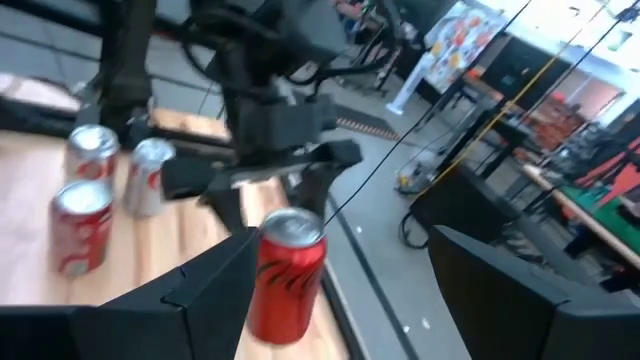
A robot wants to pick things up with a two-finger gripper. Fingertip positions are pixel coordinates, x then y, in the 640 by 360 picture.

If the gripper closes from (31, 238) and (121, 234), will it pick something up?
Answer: No

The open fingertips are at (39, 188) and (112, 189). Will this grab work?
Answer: No

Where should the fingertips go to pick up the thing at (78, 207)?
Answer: [[36, 214], [121, 216]]

